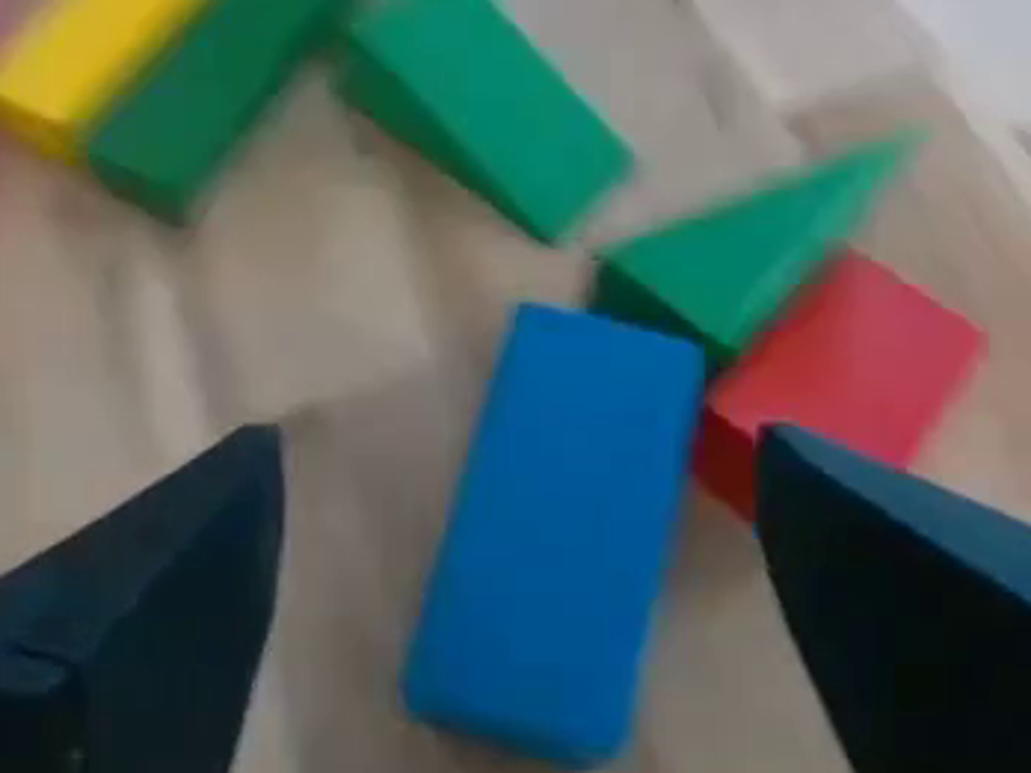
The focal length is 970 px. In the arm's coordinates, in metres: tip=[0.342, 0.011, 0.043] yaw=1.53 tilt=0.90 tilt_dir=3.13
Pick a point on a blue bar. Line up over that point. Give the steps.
Blue bar: pixel (555, 531)
Where the gripper would land: (522, 532)
Error right in the image ≈ 0.005 m
Error up in the image ≈ 0.000 m
Image right, in the arm's axes = (cos(yaw), sin(yaw)) = (cos(1.53), sin(1.53)) = (0.041, 0.999)
Image up, in the arm's axes = (-sin(yaw), cos(yaw)) = (-0.999, 0.041)
Move = error right × image right + error up × image up = 0.005 × (0.041, 0.999) + 0.000 × (-0.999, 0.041) = (0.000, 0.005) m
New position = tip + move = (0.342, 0.011) + (0.000, 0.005) = (0.342, 0.016) m
Distance to move = √(0.000² + 0.005²) = 0.005 m
Lined up before the move (within 0.02 m)? 0.005 < 0.02, so yes
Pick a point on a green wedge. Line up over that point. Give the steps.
Green wedge: pixel (748, 244)
Where the gripper would land: (522, 532)
Error right in the image ≈ 0.039 m
Error up in the image ≈ 0.048 m
Image right, in the arm's axes = (cos(yaw), sin(yaw)) = (cos(1.53), sin(1.53)) = (0.041, 0.999)
Image up, in the arm's axes = (-sin(yaw), cos(yaw)) = (-0.999, 0.041)
Move = error right × image right + error up × image up = 0.039 × (0.041, 0.999) + 0.048 × (-0.999, 0.041) = (-0.046, 0.041) m
New position = tip + move = (0.342, 0.011) + (-0.046, 0.041) = (0.296, 0.052) m
Distance to move = √((-0.046)² + 0.041²) = 0.062 m
Lined up before the move (within 0.02 m)? 0.062 ≥ 0.02, so no
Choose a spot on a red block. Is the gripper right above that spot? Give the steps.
Red block: pixel (842, 368)
Where the gripper would land: (522, 532)
Error right in the image ≈ 0.053 m
Error up in the image ≈ 0.030 m
Image right, in the arm's axes = (cos(yaw), sin(yaw)) = (cos(1.53), sin(1.53)) = (0.041, 0.999)
Image up, in the arm's axes = (-sin(yaw), cos(yaw)) = (-0.999, 0.041)
Move = error right × image right + error up × image up = 0.053 × (0.041, 0.999) + 0.030 × (-0.999, 0.041) = (-0.028, 0.054) m
New position = tip + move = (0.342, 0.011) + (-0.028, 0.054) = (0.314, 0.065) m
Distance to move = √((-0.028)² + 0.054²) = 0.061 m
Lined up (within 0.02 m)? 0.061 ≥ 0.02, so no
